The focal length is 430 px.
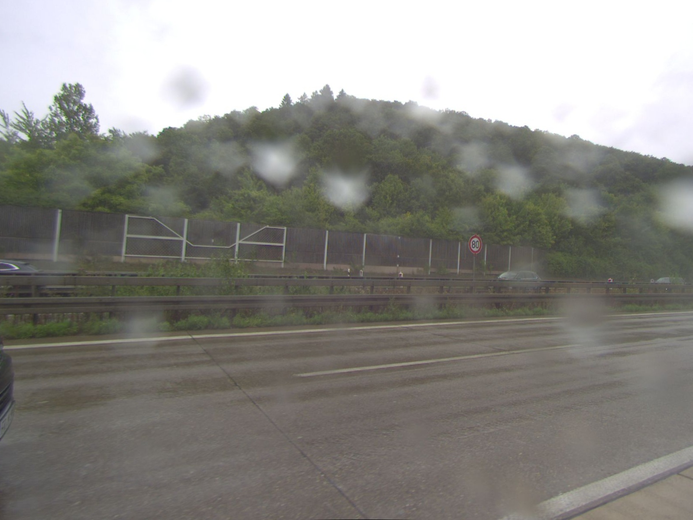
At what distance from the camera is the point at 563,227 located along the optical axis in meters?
59.2

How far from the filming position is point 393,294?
497 inches

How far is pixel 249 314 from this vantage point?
10585 mm

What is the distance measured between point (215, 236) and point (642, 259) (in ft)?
200

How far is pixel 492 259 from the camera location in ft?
56.7

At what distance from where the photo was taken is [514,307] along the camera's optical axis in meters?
14.6

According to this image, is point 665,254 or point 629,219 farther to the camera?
point 665,254

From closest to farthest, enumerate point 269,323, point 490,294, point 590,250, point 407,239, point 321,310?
point 269,323 → point 321,310 → point 490,294 → point 407,239 → point 590,250

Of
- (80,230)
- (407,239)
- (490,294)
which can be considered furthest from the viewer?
(407,239)

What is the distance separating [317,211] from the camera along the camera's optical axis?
40239mm

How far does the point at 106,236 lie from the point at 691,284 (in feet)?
127

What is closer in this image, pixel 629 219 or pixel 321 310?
pixel 321 310

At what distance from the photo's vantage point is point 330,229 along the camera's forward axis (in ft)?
129

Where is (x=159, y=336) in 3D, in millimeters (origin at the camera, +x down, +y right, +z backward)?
(1454, -3706, -8646)

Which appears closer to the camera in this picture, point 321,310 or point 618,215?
point 321,310

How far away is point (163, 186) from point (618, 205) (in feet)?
213

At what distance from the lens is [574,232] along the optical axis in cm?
6061

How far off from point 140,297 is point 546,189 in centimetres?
7119

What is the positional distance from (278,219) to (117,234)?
43.3 feet

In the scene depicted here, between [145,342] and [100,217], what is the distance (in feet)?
84.9

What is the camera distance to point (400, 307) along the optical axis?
12656mm

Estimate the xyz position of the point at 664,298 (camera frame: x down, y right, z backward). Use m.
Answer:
(1.80, 15.37, -19.96)

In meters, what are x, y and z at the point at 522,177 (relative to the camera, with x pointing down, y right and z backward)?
(-13.91, 30.83, -73.48)
